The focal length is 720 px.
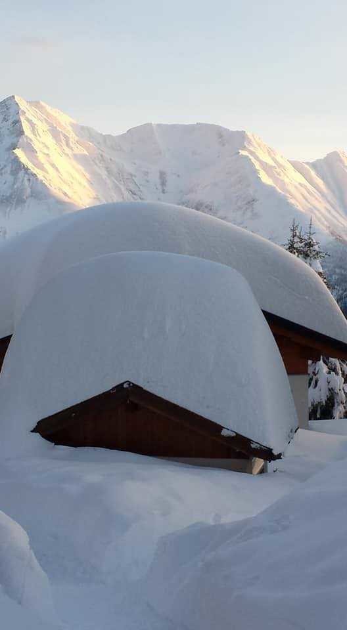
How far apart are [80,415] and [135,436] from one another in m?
0.89

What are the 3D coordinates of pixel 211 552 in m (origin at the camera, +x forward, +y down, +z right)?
(5.18, 1.71, 0.27)

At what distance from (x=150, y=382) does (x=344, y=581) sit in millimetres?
7036

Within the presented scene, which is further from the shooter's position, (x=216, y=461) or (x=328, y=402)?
(x=328, y=402)

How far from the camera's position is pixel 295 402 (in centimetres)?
1689

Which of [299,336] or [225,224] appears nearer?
[299,336]

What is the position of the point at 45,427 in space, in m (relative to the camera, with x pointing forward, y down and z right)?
(10.80, 1.68, -1.92)

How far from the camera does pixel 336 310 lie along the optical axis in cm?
1764

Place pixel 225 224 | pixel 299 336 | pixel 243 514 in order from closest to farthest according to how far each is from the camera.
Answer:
pixel 243 514 → pixel 299 336 → pixel 225 224

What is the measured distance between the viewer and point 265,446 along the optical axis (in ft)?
32.4

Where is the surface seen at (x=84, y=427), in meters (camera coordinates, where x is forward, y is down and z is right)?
(11.06, 1.72, -1.36)

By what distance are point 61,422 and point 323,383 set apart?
1357cm

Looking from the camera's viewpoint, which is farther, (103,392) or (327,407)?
(327,407)

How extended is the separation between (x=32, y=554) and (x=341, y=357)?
13.1m

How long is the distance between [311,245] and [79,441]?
17.0 meters

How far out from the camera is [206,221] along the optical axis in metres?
19.8

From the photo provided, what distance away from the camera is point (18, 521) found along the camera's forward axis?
7773mm

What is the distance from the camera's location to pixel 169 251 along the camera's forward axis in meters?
17.5

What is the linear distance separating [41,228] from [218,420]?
12199mm

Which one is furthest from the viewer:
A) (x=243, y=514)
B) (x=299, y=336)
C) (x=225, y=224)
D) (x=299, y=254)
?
(x=299, y=254)

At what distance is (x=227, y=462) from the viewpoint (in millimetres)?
10711

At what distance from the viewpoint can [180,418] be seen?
10.4 metres

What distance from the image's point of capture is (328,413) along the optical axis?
23.2 metres
